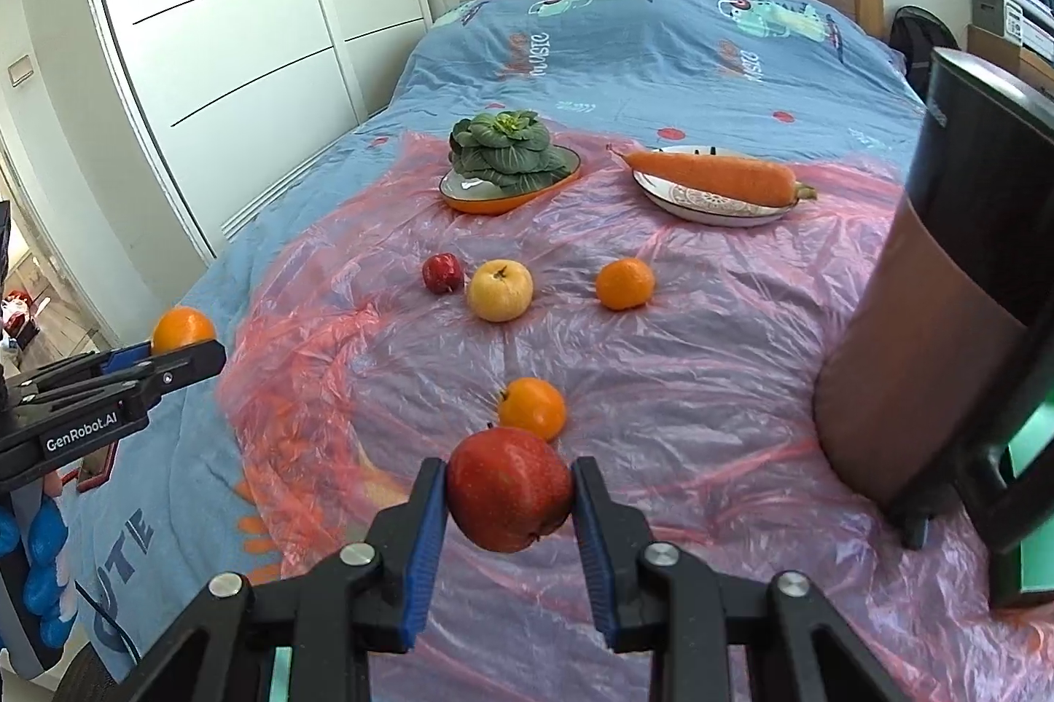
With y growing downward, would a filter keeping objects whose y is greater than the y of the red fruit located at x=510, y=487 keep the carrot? No.
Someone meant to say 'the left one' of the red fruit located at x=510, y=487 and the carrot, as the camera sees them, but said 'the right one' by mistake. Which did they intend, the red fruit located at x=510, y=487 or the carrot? The red fruit.
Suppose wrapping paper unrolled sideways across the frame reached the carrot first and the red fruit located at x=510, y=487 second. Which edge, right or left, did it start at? Right.
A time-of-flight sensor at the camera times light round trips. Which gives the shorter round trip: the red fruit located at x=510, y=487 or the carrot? The red fruit.
